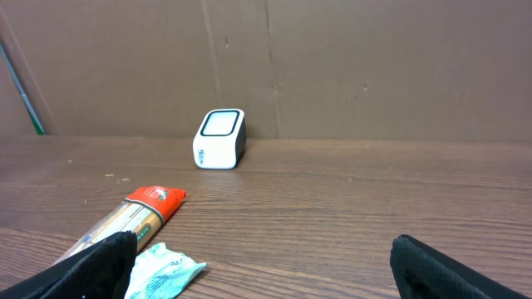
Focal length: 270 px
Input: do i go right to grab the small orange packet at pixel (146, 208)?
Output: No.
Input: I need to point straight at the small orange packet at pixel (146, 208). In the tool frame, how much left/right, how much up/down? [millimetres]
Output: Left by 171 mm, then down by 170 mm.
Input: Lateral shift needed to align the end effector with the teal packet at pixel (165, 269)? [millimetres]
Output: Left by 108 mm.
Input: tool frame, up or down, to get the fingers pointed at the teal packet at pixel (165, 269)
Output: Down.
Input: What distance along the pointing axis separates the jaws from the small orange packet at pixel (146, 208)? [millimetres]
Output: Roughly 244 mm.
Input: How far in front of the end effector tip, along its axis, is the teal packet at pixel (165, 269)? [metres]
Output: Roughly 0.138 m.
